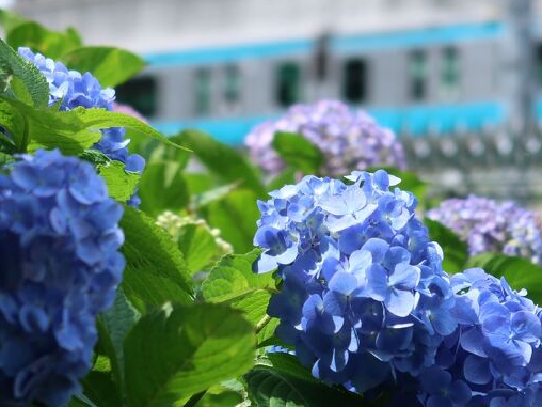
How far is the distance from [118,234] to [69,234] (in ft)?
0.10

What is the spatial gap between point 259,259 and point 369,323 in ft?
0.33

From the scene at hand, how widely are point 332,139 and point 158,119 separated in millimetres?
15416

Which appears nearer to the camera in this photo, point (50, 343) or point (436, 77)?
point (50, 343)

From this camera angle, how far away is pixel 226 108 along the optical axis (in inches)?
641

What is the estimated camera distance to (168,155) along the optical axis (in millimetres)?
1578

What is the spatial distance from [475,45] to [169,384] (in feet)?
45.3

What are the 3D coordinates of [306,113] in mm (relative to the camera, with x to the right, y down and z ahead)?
(62, -154, 1958)

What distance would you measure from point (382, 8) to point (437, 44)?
3.98 meters

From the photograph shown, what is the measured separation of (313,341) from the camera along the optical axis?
771mm

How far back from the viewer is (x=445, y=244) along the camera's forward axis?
1305 mm

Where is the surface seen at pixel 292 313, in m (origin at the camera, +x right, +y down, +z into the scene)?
(0.02, 0.08, 0.78)

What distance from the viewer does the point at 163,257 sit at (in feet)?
2.38

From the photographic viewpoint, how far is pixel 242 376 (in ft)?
2.58

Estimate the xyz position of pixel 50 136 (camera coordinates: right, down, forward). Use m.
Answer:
(-0.14, -0.04, 0.72)

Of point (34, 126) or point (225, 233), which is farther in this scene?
point (225, 233)

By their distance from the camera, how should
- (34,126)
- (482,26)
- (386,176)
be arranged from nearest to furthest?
1. (34,126)
2. (386,176)
3. (482,26)

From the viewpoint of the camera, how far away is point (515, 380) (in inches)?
31.3

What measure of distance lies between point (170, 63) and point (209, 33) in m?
3.71

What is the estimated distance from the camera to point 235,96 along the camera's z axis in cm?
1584

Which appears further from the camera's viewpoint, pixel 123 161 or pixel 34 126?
pixel 123 161

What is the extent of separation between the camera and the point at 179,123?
16.8m

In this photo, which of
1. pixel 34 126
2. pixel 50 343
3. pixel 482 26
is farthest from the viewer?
pixel 482 26
